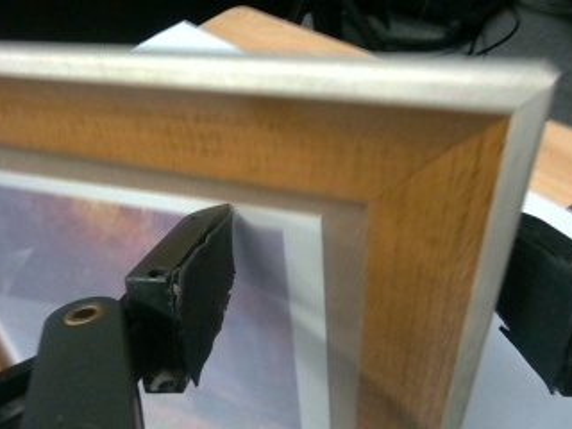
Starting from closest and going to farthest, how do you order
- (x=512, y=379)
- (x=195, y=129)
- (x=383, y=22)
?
(x=195, y=129), (x=512, y=379), (x=383, y=22)

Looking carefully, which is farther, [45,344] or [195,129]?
[195,129]

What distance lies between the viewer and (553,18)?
4.624ft

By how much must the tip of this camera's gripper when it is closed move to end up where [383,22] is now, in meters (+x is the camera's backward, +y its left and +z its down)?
(-1.311, -0.348, -0.726)

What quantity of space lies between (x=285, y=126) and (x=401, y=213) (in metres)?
0.027

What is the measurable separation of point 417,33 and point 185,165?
1580 millimetres

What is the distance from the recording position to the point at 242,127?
0.076 metres

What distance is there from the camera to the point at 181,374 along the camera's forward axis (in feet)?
0.229

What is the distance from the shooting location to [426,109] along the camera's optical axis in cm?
5.9

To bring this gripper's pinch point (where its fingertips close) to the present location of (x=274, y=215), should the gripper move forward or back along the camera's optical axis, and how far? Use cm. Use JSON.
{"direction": "back", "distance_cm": 2.5}

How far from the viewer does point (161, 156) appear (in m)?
0.089

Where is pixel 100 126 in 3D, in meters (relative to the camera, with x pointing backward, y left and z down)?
(-0.090, 0.041, -0.020)

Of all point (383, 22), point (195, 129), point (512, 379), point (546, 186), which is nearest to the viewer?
point (195, 129)

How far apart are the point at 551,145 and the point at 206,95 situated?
1.079ft

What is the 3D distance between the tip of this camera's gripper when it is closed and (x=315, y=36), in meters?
0.438

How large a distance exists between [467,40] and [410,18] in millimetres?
238

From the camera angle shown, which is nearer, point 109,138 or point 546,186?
point 109,138

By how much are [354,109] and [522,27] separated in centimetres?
177.6

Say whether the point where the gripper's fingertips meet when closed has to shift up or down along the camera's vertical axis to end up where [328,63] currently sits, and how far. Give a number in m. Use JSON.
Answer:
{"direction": "up", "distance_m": 0.032}

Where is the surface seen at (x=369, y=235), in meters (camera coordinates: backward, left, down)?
(-0.075, -0.016, 0.004)

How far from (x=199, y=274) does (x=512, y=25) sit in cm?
179.9

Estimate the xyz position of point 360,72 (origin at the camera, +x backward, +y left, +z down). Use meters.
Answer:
(-0.062, -0.012, -0.023)

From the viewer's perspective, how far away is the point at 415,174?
0.065 m

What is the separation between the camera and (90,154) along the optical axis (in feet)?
0.321

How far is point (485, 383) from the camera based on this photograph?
7.64 inches

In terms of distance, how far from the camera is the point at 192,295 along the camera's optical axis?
71mm

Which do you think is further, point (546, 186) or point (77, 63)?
point (546, 186)
